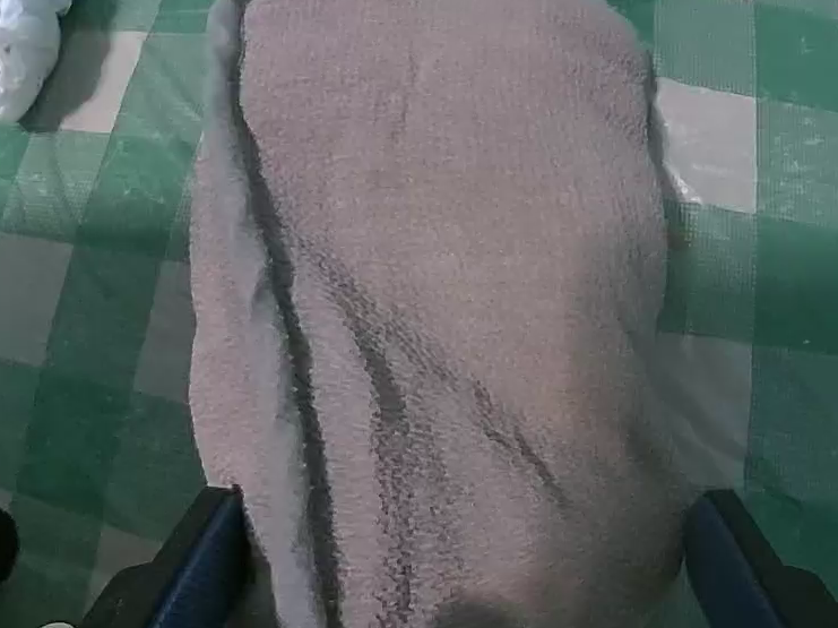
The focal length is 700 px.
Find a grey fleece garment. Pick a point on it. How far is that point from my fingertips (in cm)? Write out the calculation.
Where the fingertips would meet: pixel (475, 514), depth: about 12.9 cm
Grey fleece garment: pixel (426, 208), depth: about 13.1 cm
Ahead = object depth - fingertip depth = 13.1 - 12.9 = 0.2 cm
Right of the fingertips: about -0.9 cm
Down from the fingertips: about -5.8 cm
Straight-line distance = sqrt(ahead^2 + right^2 + down^2) = sqrt(0.2^2 + (-0.9)^2 + (-5.8)^2) = 5.9 cm
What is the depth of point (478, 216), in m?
0.130
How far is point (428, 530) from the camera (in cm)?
10.6
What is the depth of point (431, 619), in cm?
10.2
